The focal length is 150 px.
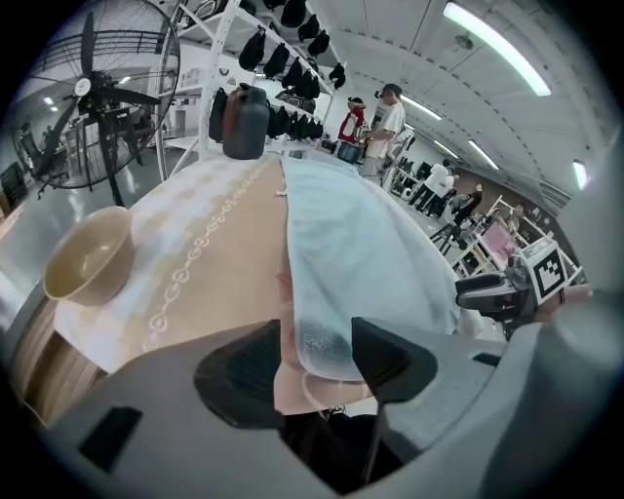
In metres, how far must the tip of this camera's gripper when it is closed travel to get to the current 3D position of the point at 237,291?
0.09

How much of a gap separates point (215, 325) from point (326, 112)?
8.762 ft

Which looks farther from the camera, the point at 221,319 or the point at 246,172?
the point at 246,172

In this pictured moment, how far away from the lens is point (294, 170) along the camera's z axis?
1.417 feet

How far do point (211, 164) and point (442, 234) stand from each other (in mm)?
2583

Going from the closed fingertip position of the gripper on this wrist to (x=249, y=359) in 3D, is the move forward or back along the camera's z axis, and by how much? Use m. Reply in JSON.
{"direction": "back", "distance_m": 0.056}

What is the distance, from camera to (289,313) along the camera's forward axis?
0.435 feet

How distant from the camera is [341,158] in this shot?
1.60 meters

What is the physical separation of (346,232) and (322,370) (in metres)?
0.20

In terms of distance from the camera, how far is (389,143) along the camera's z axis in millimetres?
1168

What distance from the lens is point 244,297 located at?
0.427ft

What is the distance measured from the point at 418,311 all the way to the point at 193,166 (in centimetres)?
53.7

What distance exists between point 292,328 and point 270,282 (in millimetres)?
54

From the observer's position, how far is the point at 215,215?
196 mm

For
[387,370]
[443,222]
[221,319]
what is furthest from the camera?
[443,222]

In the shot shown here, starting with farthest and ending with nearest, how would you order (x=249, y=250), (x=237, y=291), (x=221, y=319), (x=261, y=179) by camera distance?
(x=261, y=179) → (x=249, y=250) → (x=237, y=291) → (x=221, y=319)

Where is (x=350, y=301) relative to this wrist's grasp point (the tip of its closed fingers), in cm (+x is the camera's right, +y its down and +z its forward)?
(3.3, 0.8, 4.8)

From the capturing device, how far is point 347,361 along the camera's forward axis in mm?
116

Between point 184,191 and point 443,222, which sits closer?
point 184,191

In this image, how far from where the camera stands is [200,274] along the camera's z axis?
130mm

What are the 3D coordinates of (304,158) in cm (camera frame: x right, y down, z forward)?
(-10.9, -106.5, 160.8)

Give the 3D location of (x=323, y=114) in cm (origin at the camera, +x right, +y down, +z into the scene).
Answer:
(14.2, -200.6, 177.6)

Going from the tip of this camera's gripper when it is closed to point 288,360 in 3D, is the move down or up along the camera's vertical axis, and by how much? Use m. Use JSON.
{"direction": "down", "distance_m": 0.039}

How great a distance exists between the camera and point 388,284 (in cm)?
19.0

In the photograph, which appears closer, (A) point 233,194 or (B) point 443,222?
(A) point 233,194

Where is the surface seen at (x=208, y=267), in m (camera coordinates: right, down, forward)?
(-0.114, 0.022, 0.139)

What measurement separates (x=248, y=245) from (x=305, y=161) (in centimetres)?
52.2
